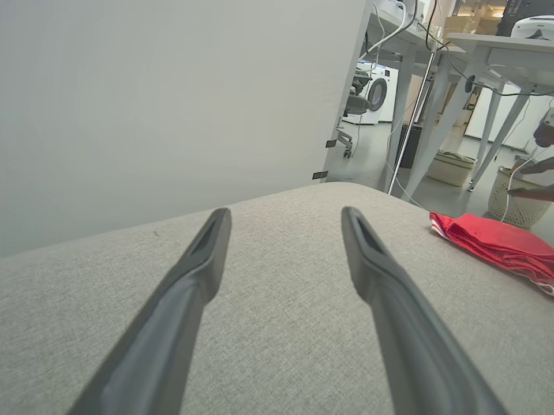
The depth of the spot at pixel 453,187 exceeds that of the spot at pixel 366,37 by 147.7 cm.
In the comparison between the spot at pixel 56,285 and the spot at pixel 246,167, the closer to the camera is the spot at pixel 56,285.
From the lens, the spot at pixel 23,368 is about 15.0 cm away.
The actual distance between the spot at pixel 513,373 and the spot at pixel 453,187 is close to 231.3 cm.
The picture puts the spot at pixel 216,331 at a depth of 19.5 cm.
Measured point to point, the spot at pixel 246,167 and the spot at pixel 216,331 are 46.6 cm apart.
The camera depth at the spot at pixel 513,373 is 21.1 cm.
